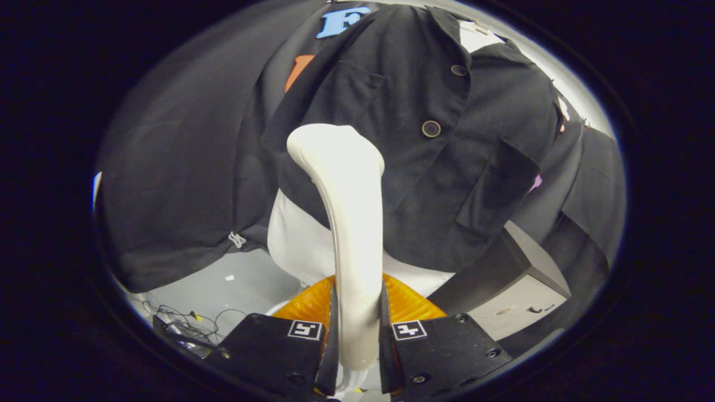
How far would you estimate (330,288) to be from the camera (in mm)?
113

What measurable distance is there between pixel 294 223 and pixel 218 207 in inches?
36.77

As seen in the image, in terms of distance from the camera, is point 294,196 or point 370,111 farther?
point 294,196

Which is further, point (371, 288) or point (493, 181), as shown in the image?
point (493, 181)

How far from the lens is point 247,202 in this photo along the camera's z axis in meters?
0.963

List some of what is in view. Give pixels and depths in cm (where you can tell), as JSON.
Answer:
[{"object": "white cabinet", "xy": [519, 304]}, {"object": "white garment", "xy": [301, 245], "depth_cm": 30.0}, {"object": "dark button-up jacket", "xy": [424, 167], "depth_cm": 21.0}, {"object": "garment steamer", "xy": [346, 223], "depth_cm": 12.5}]

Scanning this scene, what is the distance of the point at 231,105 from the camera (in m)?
0.523

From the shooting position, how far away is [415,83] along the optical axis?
173mm

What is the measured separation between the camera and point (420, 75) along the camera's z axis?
0.545 ft

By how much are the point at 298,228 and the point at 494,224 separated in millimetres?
320

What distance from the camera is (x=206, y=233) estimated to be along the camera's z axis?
0.863 meters

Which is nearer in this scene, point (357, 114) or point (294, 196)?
point (357, 114)

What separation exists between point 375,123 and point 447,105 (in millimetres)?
99

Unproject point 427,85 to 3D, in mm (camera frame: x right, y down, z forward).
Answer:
(83, -181, 171)

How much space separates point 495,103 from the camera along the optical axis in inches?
6.38

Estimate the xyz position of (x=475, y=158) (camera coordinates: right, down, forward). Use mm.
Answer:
(150, -76, 200)

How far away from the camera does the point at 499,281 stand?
217 mm

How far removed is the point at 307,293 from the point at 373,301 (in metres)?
0.044
